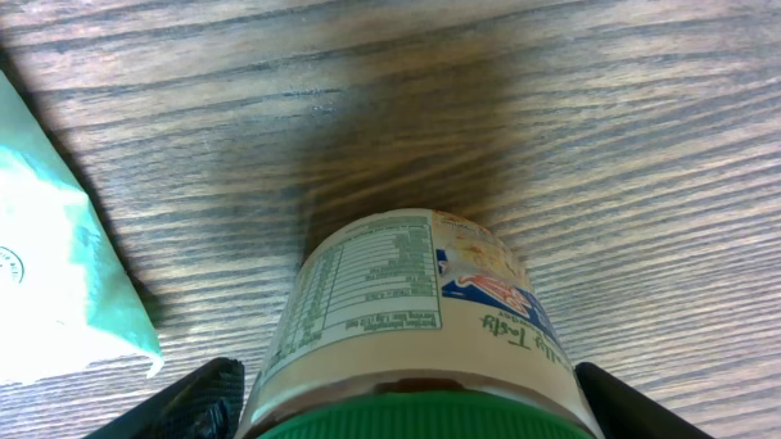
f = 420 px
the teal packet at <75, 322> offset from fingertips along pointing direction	0.9 centimetres
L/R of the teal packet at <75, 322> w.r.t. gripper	Left
